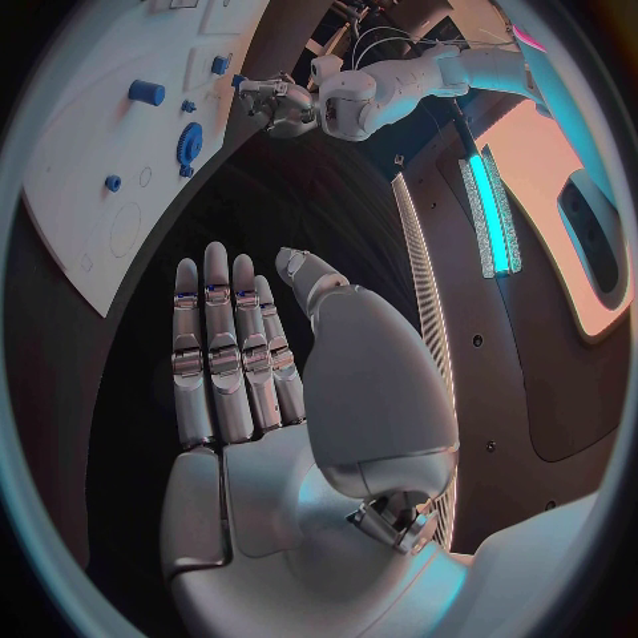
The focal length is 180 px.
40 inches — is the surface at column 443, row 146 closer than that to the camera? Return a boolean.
False

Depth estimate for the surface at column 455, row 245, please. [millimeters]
1446 millimeters.

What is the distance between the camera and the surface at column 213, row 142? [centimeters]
28.7 centimeters.

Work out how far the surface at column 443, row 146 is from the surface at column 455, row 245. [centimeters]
134.8 centimeters.

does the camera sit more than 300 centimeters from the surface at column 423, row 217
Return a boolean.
False

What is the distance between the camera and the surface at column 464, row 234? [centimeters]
135.4 centimeters.

